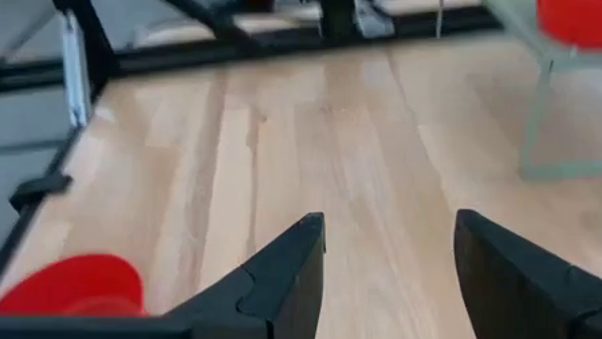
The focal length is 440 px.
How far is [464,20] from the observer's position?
65.0 cm

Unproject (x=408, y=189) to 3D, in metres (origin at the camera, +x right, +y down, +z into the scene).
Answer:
(0.109, 0.020, 0.431)

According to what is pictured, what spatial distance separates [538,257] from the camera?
0.240 feet

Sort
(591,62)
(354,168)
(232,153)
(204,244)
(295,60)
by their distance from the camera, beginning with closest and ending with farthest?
(591,62) → (204,244) → (354,168) → (232,153) → (295,60)

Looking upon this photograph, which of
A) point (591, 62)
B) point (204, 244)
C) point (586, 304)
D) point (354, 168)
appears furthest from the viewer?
point (354, 168)

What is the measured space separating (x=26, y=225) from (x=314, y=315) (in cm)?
47.2

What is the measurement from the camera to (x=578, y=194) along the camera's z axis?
394 millimetres

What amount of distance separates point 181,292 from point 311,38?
432 mm

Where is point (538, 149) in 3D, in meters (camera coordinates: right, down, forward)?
(0.258, -0.022, 0.446)

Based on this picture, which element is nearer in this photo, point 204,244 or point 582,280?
point 582,280

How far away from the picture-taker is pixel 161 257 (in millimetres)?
413

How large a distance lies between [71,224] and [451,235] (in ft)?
1.227

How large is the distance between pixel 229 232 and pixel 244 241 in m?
0.020

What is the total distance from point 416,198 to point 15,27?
3.226 m

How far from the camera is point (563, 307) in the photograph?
0.058 metres

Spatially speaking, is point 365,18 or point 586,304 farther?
point 365,18

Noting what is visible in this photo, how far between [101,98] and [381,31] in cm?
42.4

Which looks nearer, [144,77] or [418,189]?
[418,189]

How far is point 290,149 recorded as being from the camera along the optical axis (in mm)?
504

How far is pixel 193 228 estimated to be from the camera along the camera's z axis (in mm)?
434

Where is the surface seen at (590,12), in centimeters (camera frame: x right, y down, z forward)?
(22.2, -12.1, 30.7)

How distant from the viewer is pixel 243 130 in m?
0.542

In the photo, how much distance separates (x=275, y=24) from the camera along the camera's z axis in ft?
2.333
